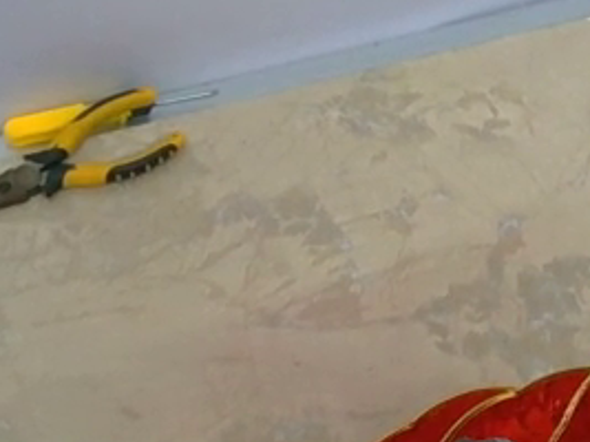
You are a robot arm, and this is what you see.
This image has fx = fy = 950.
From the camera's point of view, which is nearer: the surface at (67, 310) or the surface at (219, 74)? The surface at (67, 310).
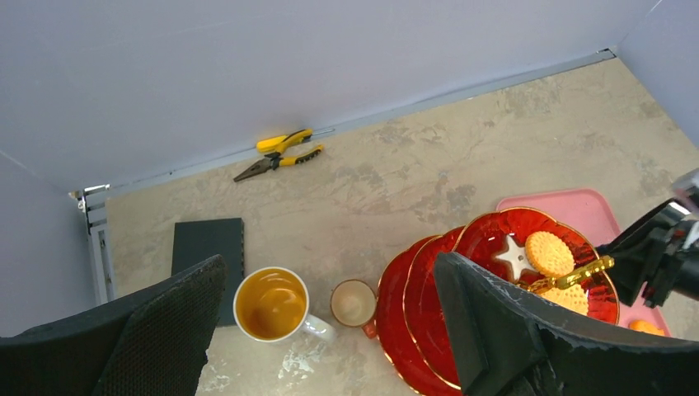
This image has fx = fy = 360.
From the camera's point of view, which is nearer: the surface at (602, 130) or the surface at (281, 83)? The surface at (281, 83).
